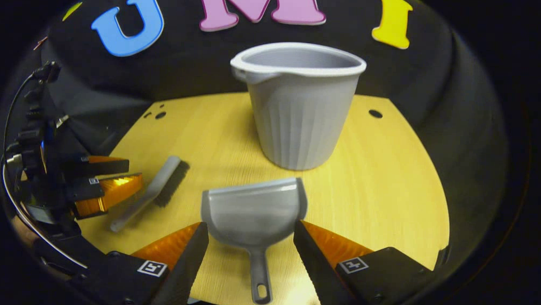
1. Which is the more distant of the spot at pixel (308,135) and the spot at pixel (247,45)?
The spot at pixel (247,45)
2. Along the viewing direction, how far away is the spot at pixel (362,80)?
50.0 cm
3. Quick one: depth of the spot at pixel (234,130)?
49.0 cm
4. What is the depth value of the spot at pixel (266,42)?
39.9 cm
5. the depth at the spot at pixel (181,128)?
51.8 cm
